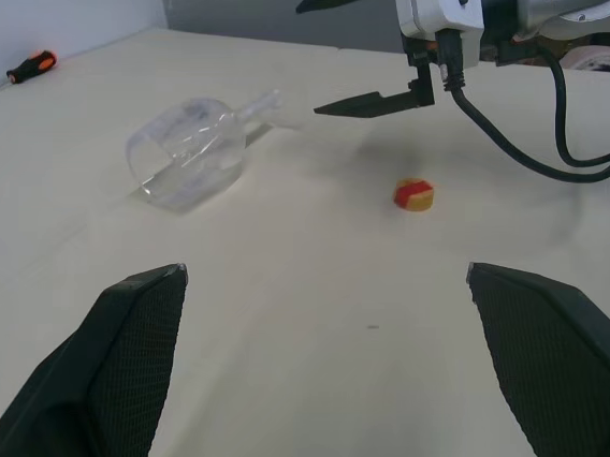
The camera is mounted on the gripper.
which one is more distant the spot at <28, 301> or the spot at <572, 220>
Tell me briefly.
The spot at <572, 220> lies farther out.
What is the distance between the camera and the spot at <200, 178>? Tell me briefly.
Looks like 35.4 centimeters.
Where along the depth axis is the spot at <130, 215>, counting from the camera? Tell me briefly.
About 34.0 centimeters.
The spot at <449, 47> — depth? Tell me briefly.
It's 24.3 centimeters away.
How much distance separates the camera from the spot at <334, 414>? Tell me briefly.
Looks like 20.0 centimeters.
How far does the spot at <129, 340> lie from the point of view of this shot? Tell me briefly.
Maybe 6.9 centimeters.
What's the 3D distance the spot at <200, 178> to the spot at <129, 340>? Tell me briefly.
My estimate is 29.8 centimeters.
